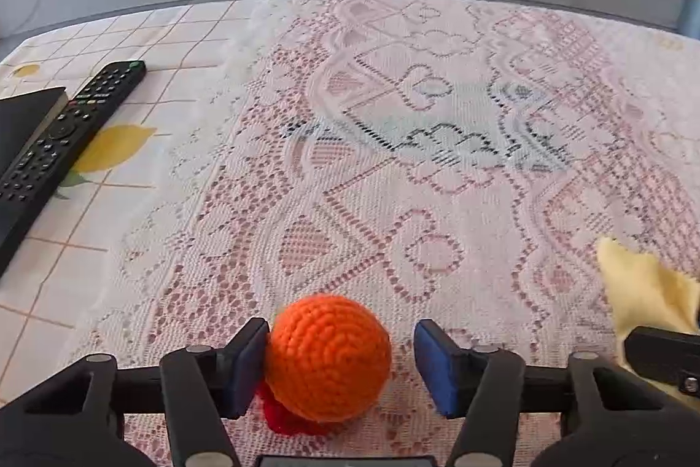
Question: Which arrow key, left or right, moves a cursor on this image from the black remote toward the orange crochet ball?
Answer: Right

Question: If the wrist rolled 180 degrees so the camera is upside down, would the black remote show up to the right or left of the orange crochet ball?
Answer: Right

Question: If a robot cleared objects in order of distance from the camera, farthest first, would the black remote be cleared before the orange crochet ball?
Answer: Yes

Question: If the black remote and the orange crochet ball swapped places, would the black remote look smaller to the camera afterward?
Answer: No

